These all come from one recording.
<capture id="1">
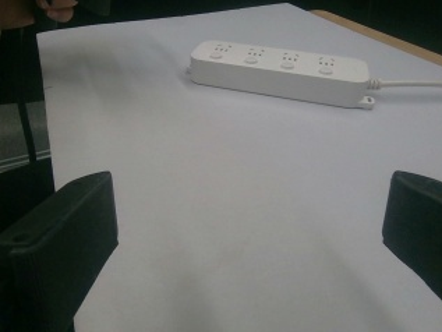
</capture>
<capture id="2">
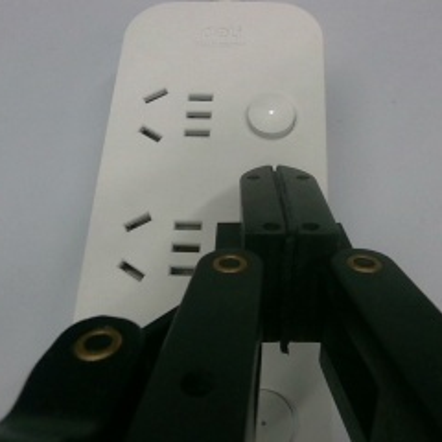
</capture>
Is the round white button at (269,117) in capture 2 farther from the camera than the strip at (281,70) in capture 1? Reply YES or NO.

NO

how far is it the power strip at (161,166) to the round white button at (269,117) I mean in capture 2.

3.7 centimetres

